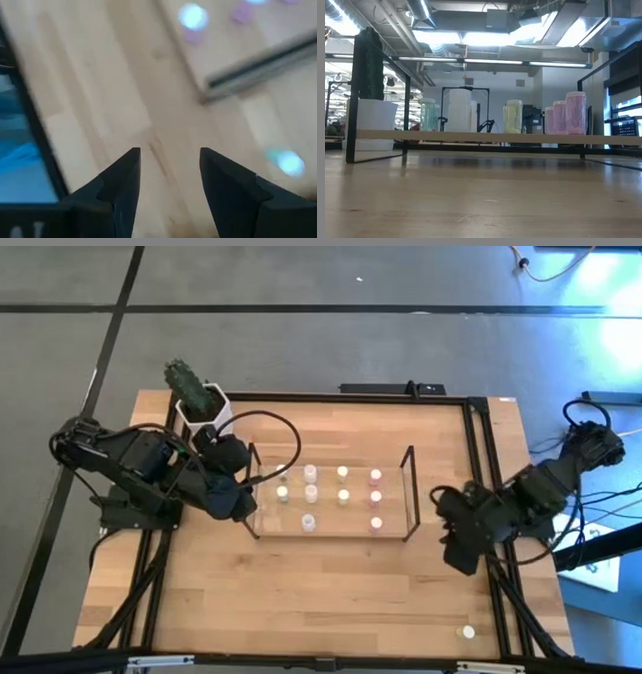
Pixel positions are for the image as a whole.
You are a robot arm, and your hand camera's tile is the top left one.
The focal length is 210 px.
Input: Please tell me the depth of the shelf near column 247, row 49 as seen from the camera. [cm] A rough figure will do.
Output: 28 cm.
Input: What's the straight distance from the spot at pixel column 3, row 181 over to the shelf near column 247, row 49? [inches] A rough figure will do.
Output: 60 in.
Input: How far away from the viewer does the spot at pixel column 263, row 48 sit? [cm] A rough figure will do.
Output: 28 cm.
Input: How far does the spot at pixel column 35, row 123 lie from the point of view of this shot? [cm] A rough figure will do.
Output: 39 cm.
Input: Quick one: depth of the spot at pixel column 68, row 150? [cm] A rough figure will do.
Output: 38 cm.
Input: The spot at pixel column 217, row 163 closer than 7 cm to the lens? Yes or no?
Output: No.
